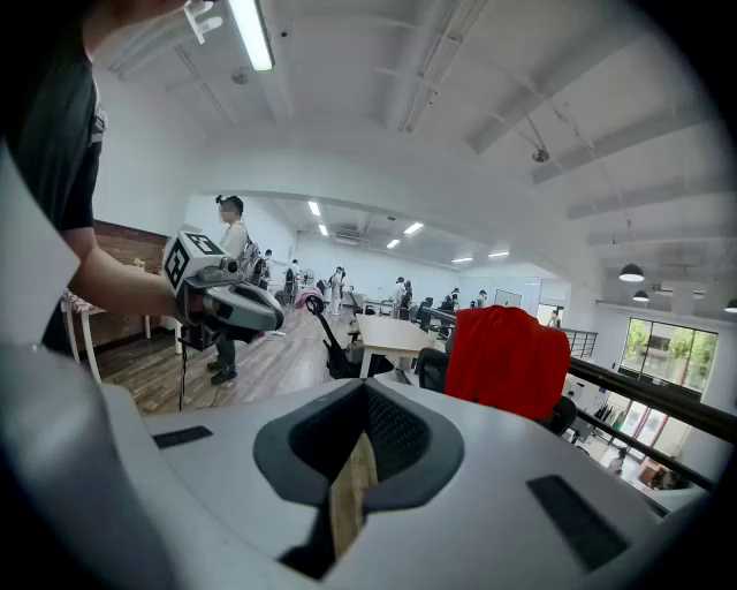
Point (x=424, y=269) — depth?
Roughly 542.3 centimeters.
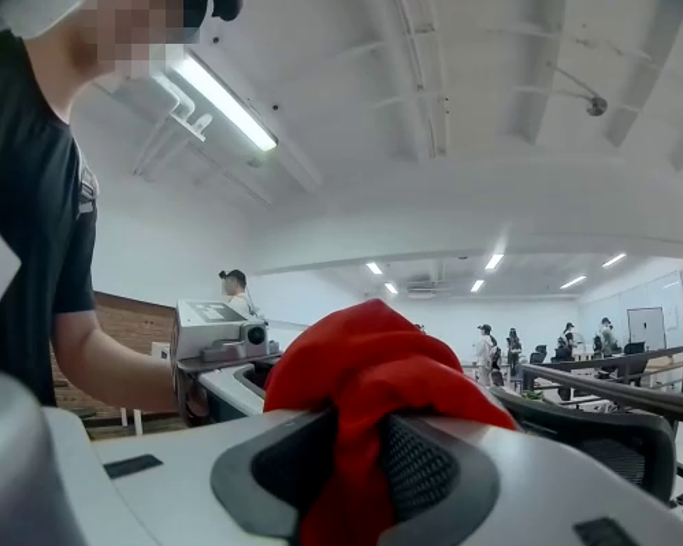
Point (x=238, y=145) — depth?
Roughly 233.4 centimeters.
